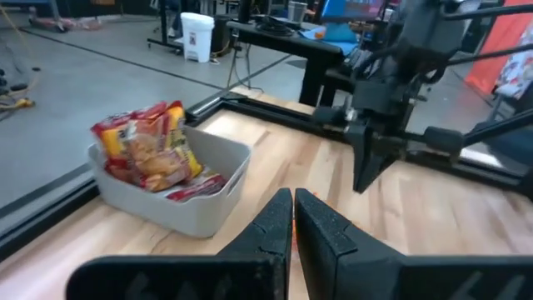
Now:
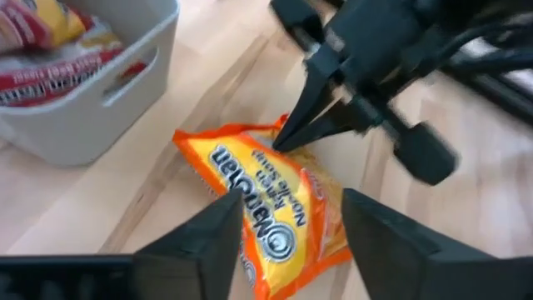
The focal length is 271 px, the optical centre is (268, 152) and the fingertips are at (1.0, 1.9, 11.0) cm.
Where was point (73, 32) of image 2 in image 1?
[198, 172]
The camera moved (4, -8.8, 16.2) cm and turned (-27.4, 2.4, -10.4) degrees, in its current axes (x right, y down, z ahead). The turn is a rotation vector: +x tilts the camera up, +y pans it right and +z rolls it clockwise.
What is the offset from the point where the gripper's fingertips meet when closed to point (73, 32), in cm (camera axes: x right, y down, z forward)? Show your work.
In image 1: (198, 172)
Lens distortion: small
Corrected for the turn = (198, 172) rotated by (27.4, -2.4, 10.4) degrees = (188, 20)
Shift in x = 188 - 73 = 115 px
Pixels from centre = 188 - 268 = -80 px
Depth = (focal length * move right - pixels from centre * move ahead) / shift = (271 * 4 - (-80) * 16.2) / 115 = (1084 - (-1296)) / 115 = 2380 / 115 = 20.7 cm
Right of the camera: about -15.1 cm
Down from the camera: about -9.3 cm
Offset = (right, down, depth) - fingertips = (-15.1, -9.3, 20.7) - (1.0, 1.9, 11.0) = (-16.1, -11.2, 9.7) cm
Between the fingers? no
